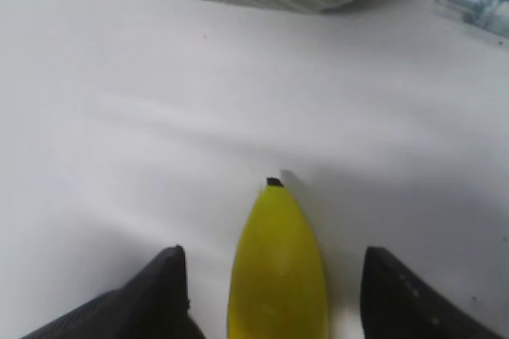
the banana at pixel (279, 296) vertical misalignment, end effector frame - 0.9 cm down
jaw tips to the banana at pixel (279, 296) forward along the tool axis - 0.8 cm
